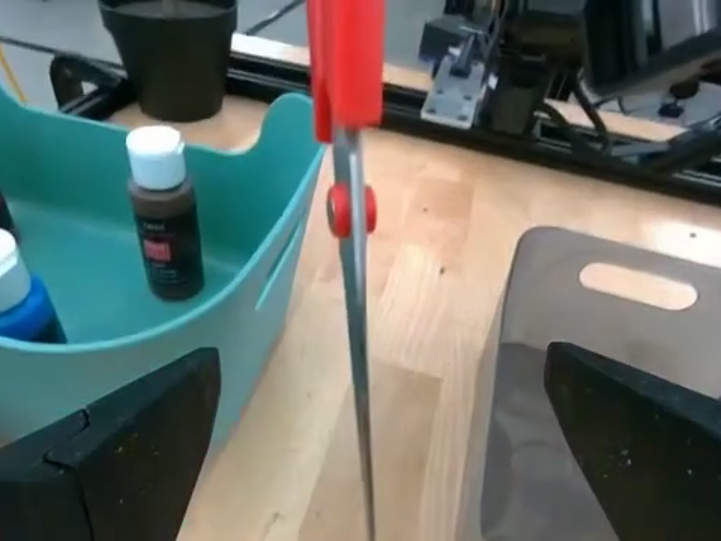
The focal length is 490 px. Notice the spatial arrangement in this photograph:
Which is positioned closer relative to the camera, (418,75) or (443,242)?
(443,242)

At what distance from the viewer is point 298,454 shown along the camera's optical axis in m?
0.232

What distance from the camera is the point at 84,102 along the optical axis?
43.0cm

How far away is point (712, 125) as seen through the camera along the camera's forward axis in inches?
17.08

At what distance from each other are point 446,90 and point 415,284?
0.283 metres

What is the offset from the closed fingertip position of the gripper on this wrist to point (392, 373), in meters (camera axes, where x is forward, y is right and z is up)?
(0.165, 0.014, -0.038)

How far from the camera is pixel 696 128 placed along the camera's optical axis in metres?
0.443

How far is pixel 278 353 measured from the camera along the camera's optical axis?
275mm

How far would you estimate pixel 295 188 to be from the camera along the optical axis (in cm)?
25.6

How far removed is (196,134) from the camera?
1.458 feet

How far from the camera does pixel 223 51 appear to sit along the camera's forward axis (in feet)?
1.430

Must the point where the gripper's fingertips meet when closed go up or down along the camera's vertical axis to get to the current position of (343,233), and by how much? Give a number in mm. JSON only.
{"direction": "up", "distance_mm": 27}

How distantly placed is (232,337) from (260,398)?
0.316ft

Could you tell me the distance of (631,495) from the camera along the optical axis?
0.272 feet

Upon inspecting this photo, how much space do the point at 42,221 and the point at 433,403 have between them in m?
0.289

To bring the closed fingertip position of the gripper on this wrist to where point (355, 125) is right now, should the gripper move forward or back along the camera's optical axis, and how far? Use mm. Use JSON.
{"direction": "back", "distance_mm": 22}

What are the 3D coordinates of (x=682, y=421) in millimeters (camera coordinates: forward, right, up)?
(72, 46, -22)

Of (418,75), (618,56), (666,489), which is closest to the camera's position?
(666,489)

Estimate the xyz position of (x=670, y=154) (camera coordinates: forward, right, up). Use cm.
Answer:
(44.8, 27.7, 10.4)

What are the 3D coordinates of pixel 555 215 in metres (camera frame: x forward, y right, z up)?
(0.417, 0.163, 0.046)

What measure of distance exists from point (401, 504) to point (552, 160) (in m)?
0.365

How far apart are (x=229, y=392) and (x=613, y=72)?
0.571 ft

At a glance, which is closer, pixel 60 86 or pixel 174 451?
pixel 174 451

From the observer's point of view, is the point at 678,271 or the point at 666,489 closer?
the point at 666,489

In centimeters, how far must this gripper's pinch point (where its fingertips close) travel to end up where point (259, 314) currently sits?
9.6

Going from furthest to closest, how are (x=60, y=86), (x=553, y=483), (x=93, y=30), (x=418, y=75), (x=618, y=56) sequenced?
(x=93, y=30) → (x=418, y=75) → (x=60, y=86) → (x=553, y=483) → (x=618, y=56)

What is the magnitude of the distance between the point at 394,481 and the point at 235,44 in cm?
57.9
